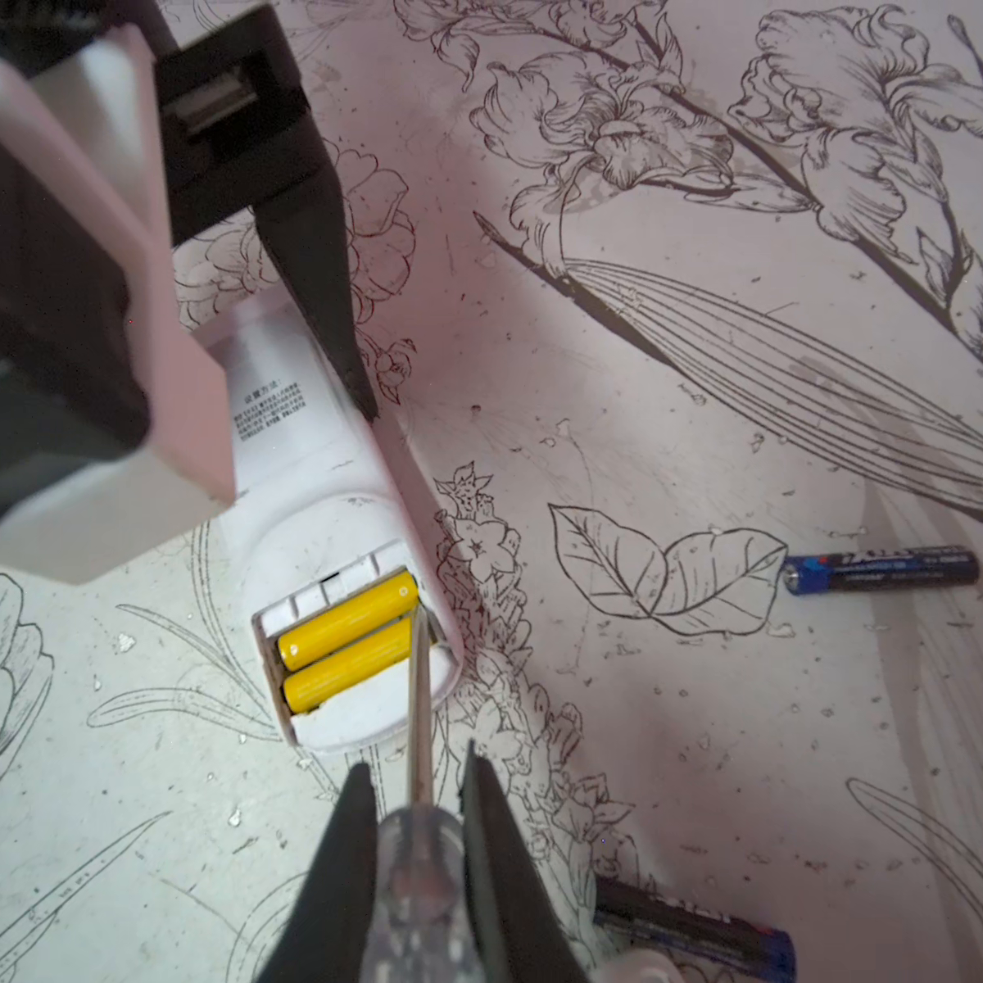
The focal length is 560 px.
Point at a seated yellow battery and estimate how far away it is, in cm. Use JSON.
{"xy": [345, 622], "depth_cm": 15.5}
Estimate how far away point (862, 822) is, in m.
0.133
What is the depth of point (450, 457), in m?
0.185
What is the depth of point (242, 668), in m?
0.172
